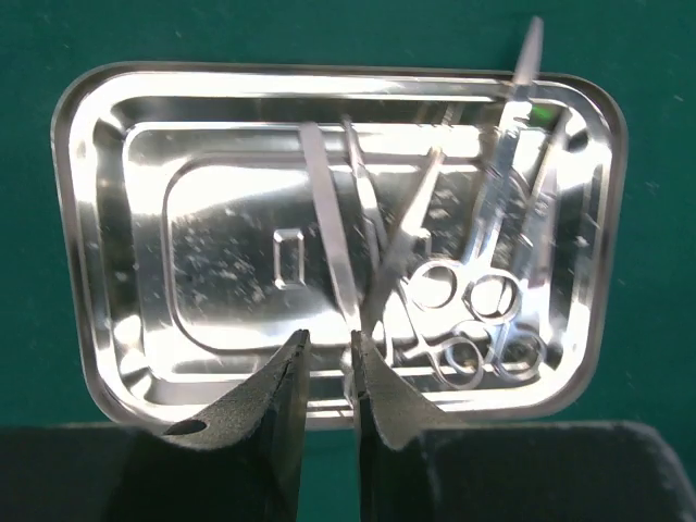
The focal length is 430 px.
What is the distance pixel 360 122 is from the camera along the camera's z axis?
0.187 meters

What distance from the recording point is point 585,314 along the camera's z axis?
214mm

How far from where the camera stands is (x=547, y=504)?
0.030m

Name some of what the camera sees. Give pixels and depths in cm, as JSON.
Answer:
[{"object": "clamps", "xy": [470, 296], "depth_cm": 20.8}]

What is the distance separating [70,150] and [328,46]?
0.117m

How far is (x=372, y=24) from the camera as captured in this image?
0.180 meters

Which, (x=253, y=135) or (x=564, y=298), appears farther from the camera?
(x=564, y=298)

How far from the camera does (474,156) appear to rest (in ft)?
0.640

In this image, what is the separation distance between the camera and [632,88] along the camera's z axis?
0.194m

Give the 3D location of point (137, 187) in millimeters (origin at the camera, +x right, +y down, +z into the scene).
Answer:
(-96, -34, 185)

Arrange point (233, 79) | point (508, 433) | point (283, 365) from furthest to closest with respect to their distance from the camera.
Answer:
1. point (233, 79)
2. point (283, 365)
3. point (508, 433)

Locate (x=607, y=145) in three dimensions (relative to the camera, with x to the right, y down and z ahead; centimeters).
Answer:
(11.7, -5.5, 19.4)

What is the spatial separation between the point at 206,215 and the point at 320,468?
142 millimetres

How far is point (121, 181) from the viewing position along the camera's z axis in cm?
18.4

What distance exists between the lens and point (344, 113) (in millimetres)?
186

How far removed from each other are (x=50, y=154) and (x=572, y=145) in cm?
23.1

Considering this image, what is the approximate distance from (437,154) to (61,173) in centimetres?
16.2

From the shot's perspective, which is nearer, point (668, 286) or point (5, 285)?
point (5, 285)
